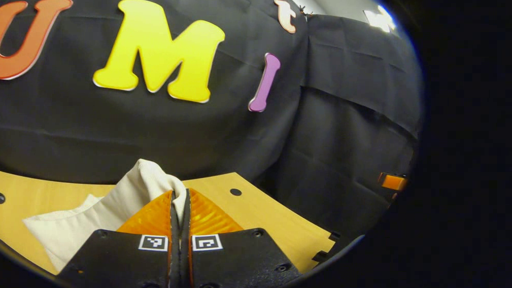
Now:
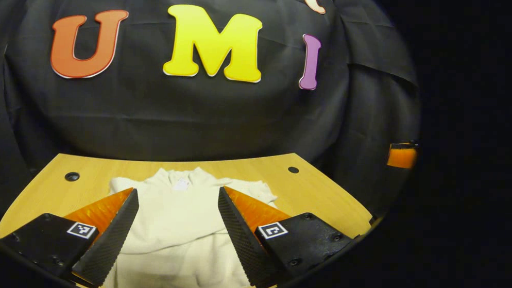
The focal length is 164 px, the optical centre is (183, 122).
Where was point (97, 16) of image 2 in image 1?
[38, 3]
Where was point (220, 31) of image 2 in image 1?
[174, 37]
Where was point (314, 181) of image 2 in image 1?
[259, 204]
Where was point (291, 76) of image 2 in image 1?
[242, 97]
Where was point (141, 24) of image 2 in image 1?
[82, 18]
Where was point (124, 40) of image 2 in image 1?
[57, 36]
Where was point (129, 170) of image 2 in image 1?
[55, 193]
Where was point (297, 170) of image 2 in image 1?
[239, 192]
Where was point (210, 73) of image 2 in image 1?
[152, 88]
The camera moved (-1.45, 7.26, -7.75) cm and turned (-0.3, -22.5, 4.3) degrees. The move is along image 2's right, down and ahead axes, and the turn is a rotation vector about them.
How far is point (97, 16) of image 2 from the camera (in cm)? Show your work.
Match in image 1: (38, 3)
Lens distortion: too large to triangulate
Depth ≈ 39.9 cm
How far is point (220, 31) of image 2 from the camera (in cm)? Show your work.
Match in image 1: (174, 37)
Lens distortion: too large to triangulate
Depth ≈ 45.4 cm
